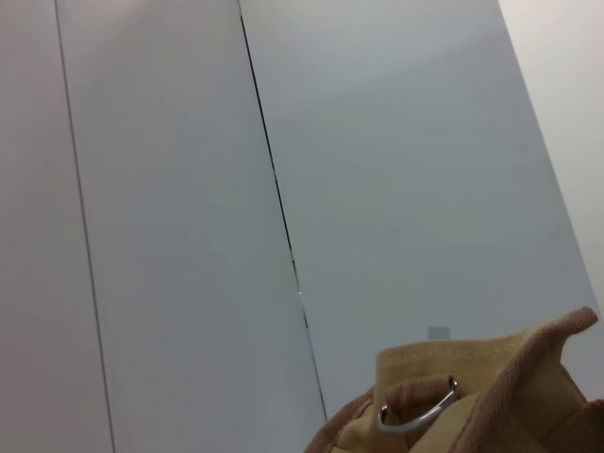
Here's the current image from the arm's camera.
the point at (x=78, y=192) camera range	591 mm
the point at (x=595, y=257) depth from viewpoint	1178 mm
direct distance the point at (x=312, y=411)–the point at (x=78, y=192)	480 mm
